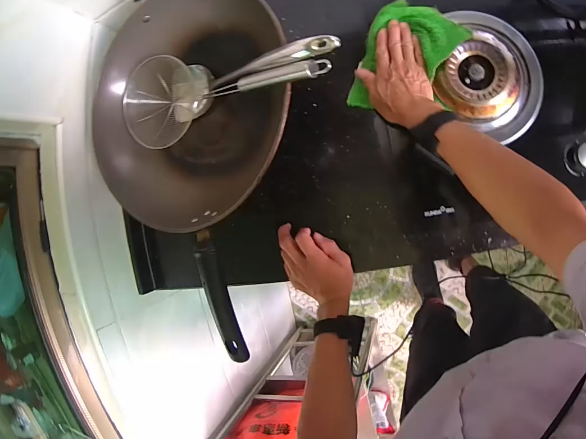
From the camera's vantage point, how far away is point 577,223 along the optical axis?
24.0 centimetres

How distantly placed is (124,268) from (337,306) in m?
0.437

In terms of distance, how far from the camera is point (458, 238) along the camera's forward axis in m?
0.489

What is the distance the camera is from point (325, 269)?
52.8cm

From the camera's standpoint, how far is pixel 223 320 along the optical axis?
0.457 meters

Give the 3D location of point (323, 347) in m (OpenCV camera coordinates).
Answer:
(0.037, 0.186, 0.474)

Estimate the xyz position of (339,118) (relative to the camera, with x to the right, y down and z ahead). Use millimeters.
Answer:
(71, -162, 534)

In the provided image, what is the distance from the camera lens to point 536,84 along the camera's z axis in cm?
40.5

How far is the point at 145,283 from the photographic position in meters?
0.677

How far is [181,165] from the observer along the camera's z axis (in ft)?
1.798

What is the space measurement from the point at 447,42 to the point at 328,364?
499 millimetres

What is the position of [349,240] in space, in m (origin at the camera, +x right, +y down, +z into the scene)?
(0.091, 0.035, 0.554)

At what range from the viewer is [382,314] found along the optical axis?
4.362ft

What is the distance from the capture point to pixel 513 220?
0.301m
